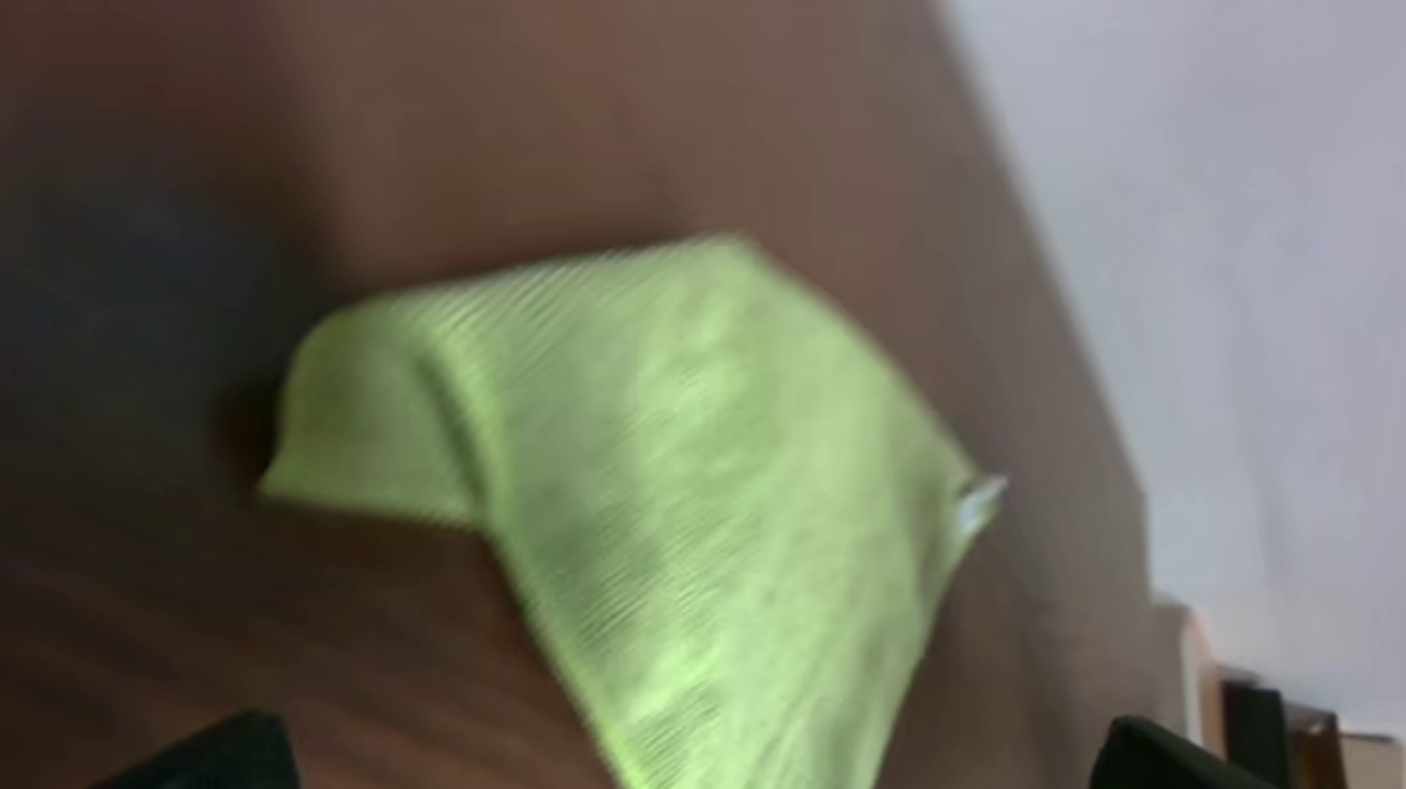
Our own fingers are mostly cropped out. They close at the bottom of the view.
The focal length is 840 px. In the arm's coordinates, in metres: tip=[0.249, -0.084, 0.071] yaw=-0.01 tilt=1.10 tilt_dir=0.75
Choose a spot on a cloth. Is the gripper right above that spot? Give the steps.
Cloth: pixel (623, 408)
Where the gripper would land: (276, 711)
Offset right in the image ≈ 0.058 m
Offset up in the image ≈ 0.064 m
Image right, in the arm's axes = (cos(yaw), sin(yaw)) = (cos(-0.01), sin(-0.01)) = (1.000, -0.010)
Image up, in the arm's axes = (-sin(yaw), cos(yaw)) = (0.010, 1.000)
Move = offset right · image right + offset up · image up = 0.058 · (1.000, -0.010) + 0.064 · (0.010, 1.000) = (0.059, 0.063) m
Goal = tip + move = (0.249, -0.084) + (0.059, 0.063) = (0.308, -0.021) m
Distance to move = √(0.059² + 0.063²) = 0.086 m
Lined up (within 0.02 m)? 0.086 ≥ 0.02, so no
